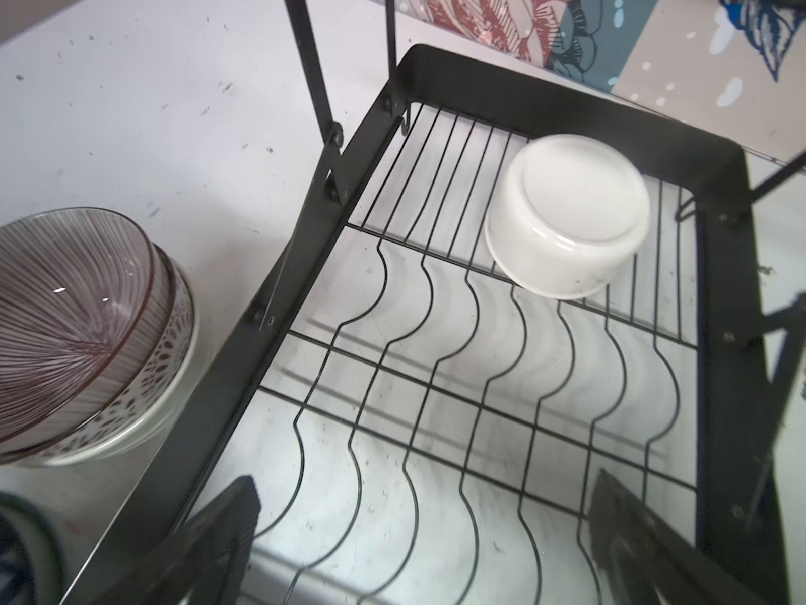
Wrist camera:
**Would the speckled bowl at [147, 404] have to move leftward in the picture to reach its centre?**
No

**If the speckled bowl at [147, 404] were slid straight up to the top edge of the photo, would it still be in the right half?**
No

